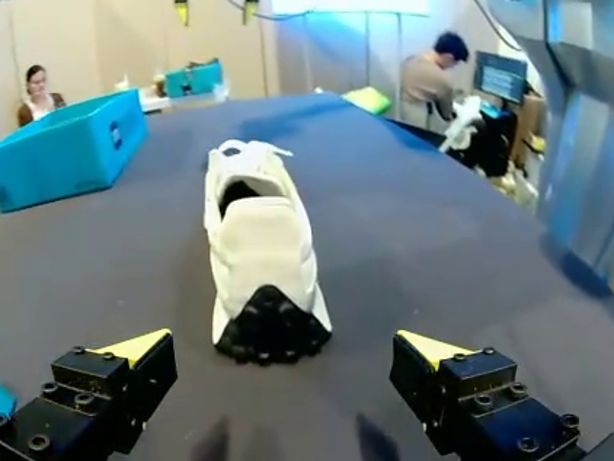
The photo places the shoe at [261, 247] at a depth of 0.17 m.
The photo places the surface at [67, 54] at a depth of 1.64 m.
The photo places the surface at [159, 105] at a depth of 1.60 m.
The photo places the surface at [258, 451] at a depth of 0.15 m.
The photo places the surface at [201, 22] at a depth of 1.90 m.
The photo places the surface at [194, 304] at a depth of 0.26 m.
